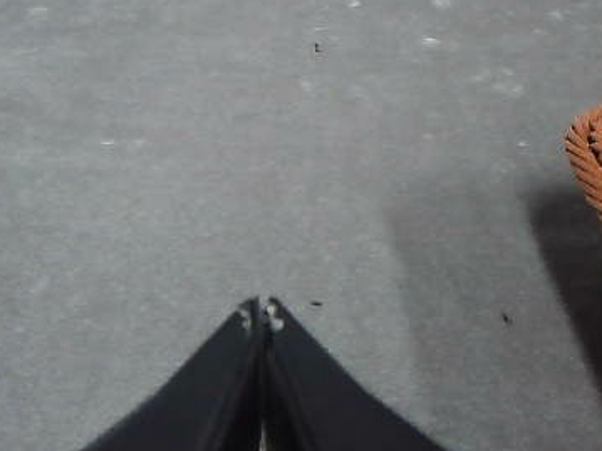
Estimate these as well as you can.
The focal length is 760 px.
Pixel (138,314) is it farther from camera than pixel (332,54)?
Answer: no
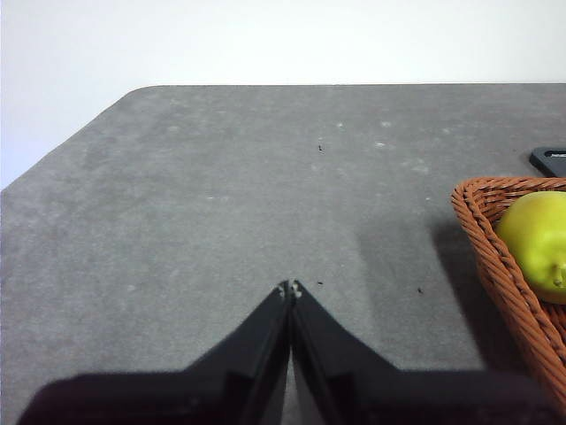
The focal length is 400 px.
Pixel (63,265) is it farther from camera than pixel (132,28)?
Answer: no
